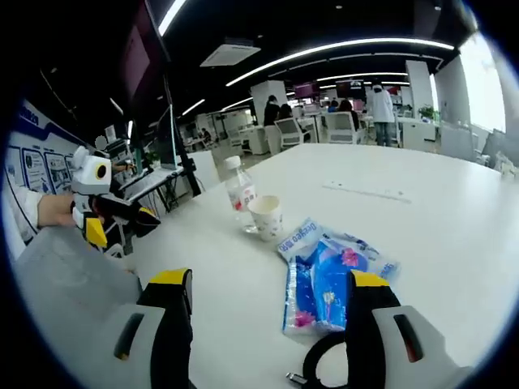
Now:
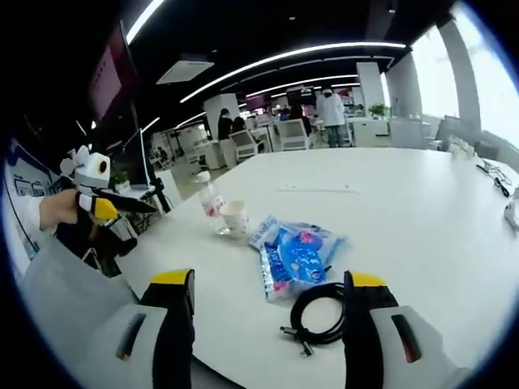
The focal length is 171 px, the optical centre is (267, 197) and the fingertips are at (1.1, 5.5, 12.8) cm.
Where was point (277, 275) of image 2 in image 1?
[303, 303]
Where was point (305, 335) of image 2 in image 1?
[315, 385]
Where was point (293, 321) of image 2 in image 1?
[306, 370]
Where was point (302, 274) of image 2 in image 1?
[334, 312]
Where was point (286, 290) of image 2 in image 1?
[310, 328]
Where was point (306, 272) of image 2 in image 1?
[340, 310]
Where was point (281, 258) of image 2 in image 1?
[313, 283]
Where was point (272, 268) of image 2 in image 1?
[298, 292]
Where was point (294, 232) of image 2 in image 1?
[336, 248]
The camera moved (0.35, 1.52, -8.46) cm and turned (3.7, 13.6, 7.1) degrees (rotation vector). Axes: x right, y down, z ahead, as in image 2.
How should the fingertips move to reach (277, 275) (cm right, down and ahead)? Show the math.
In image 1: (303, 303)
Lens distortion: too large to triangulate
Depth by eye ~ 28.8 cm
Right of the camera ~ 1.9 cm
Down from the camera ~ 14.2 cm
From the fingertips = (right, down, depth) - fingertips = (1.9, 14.2, 28.8) - (1.1, 5.5, 12.8) = (0.8, 8.7, 16.0) cm
Between the fingers? no
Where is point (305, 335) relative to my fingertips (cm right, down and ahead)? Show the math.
In image 1: (315, 385)
Lens distortion: too large to triangulate
Depth by eye ~ 17.3 cm
Right of the camera ~ 5.2 cm
Down from the camera ~ 18.9 cm
From the fingertips = (right, down, depth) - fingertips = (5.2, 18.9, 17.3) - (1.1, 5.5, 12.8) = (4.1, 13.4, 4.5) cm
Between the fingers? no
